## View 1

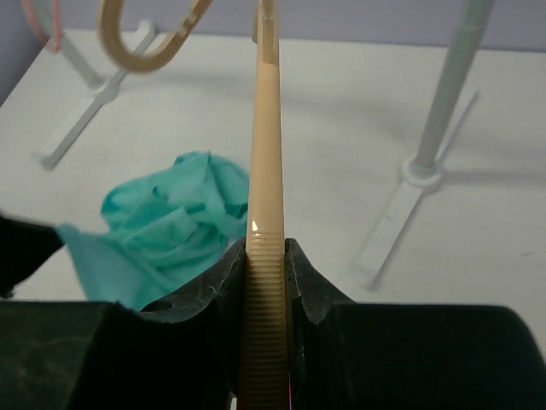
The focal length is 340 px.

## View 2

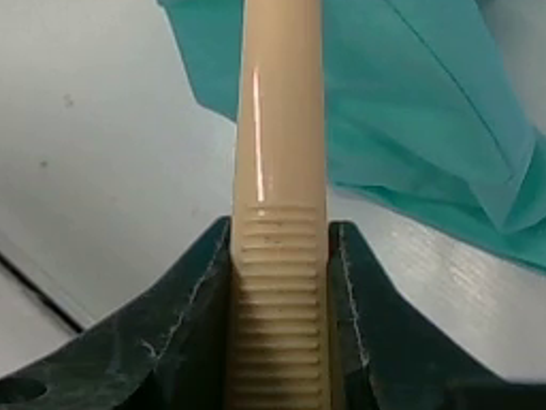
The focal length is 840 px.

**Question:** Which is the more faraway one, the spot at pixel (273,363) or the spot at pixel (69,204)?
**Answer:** My answer is the spot at pixel (69,204).

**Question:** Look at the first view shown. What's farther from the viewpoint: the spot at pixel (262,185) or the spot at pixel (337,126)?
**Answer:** The spot at pixel (337,126) lies farther out.

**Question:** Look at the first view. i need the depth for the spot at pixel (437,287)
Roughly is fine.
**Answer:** Its depth is about 43 centimeters.

